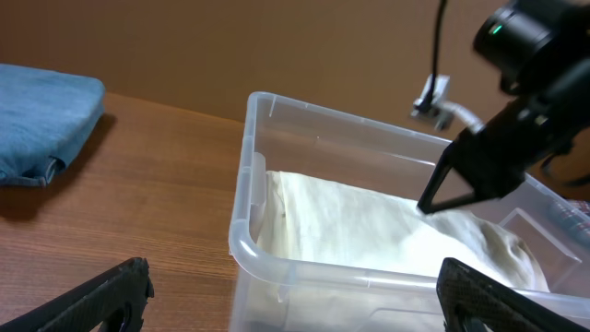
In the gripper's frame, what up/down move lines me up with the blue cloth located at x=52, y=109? Down by 2.5 cm.
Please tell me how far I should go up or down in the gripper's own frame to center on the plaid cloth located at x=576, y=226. Down by 13.4 cm.
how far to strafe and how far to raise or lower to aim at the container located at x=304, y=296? Right by 0.5 cm, down by 7.3 cm.
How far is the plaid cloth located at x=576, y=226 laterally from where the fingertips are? Right by 31.3 cm.
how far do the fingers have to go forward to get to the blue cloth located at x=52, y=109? 28.9 cm.
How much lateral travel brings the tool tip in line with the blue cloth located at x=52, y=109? Left by 30.4 cm.
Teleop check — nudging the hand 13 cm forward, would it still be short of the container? No.
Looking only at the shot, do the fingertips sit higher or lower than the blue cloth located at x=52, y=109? Lower.
